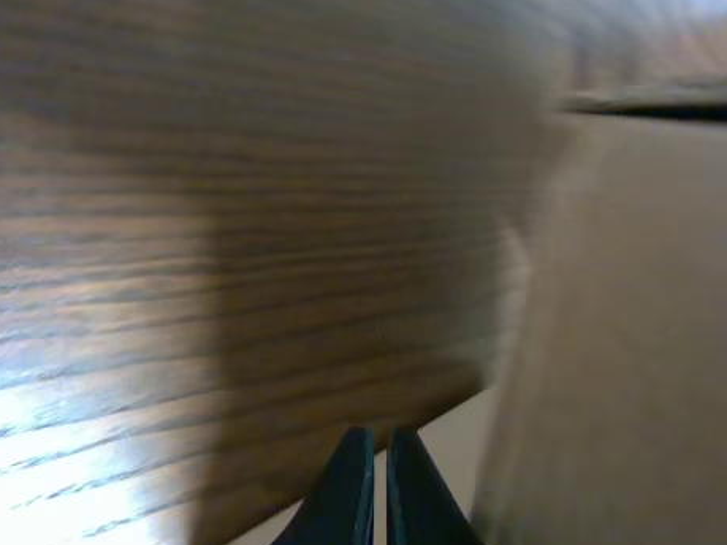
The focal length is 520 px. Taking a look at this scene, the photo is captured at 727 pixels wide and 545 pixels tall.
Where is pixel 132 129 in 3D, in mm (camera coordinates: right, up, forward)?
(-64, 40, 143)

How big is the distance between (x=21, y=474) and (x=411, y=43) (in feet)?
0.67

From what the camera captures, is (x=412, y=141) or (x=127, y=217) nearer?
(x=127, y=217)

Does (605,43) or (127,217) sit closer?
(127,217)

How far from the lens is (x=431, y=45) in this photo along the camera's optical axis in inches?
8.97

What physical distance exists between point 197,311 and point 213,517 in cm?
7.4

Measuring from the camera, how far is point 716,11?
0.57 meters

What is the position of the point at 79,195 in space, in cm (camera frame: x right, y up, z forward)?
(-7.4, 2.0, 13.6)

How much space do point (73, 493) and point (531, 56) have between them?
295mm

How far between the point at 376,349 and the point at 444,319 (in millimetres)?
51

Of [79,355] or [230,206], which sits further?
[230,206]

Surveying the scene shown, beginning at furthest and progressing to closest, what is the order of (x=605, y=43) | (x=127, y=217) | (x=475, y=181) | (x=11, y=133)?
(x=605, y=43)
(x=475, y=181)
(x=127, y=217)
(x=11, y=133)

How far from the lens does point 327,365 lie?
0.21 meters

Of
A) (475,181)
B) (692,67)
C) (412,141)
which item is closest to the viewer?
(412,141)

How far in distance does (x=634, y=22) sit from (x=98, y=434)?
45.1cm

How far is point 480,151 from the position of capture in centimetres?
26.6

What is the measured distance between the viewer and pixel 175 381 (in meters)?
0.16

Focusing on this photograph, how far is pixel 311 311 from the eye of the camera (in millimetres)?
198

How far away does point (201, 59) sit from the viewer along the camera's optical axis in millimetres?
154

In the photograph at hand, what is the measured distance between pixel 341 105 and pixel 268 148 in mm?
38

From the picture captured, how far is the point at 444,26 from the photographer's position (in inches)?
9.14

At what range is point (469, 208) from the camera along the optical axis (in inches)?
10.45

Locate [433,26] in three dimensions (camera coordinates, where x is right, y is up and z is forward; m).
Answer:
(0.031, 0.110, 0.227)
